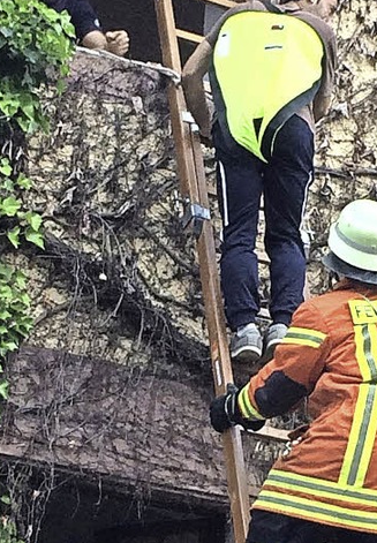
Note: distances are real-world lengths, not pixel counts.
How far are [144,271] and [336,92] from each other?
1320 millimetres

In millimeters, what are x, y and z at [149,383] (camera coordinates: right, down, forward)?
(-162, 461, 7872)

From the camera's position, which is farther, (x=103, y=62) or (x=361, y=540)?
(x=103, y=62)

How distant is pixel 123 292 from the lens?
311 inches

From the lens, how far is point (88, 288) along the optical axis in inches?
310

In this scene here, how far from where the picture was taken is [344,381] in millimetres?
6582

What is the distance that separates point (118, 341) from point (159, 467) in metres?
0.55

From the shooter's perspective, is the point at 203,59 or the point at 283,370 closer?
the point at 283,370

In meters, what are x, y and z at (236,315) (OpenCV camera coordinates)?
(0.18, 0.17, 7.24)

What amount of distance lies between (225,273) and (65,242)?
833 millimetres

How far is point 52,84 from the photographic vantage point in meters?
8.03

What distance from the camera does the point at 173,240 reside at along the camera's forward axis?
812 centimetres

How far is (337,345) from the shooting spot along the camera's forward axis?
6627mm

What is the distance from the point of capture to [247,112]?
7.53m

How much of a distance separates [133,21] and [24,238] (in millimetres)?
4707

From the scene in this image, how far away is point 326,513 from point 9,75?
8.05 feet

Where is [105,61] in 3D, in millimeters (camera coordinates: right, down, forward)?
(-357, -901, 8269)

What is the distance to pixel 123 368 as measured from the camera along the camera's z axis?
309 inches

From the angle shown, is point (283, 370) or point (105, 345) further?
point (105, 345)

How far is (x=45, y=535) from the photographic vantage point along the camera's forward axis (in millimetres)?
10449

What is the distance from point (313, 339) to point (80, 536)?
4.14 m
